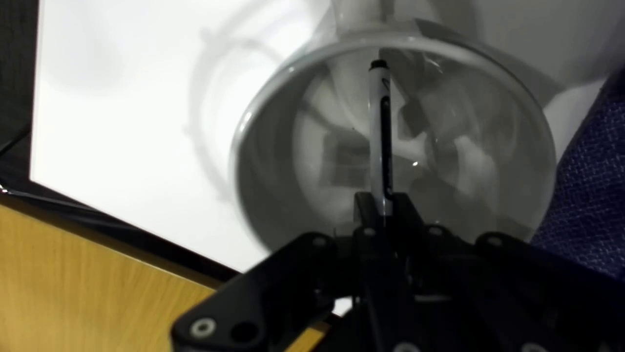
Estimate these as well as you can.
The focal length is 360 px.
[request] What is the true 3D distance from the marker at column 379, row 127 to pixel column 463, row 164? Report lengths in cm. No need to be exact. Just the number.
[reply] 8
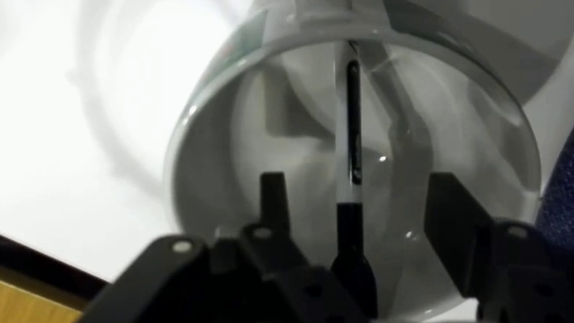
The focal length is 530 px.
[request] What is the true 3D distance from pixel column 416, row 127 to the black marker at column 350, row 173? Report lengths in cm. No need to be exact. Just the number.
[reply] 6
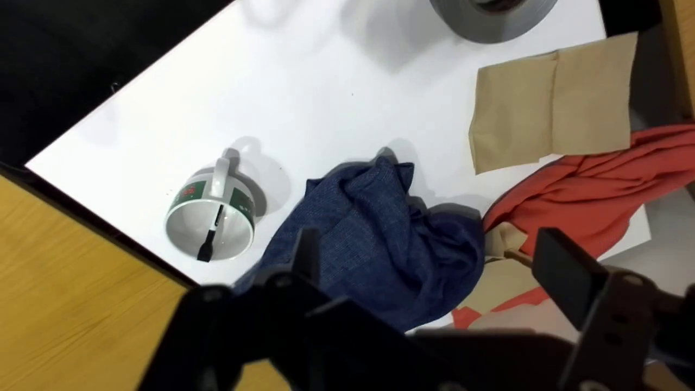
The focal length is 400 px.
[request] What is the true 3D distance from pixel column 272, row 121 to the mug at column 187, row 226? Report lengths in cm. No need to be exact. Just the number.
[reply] 21
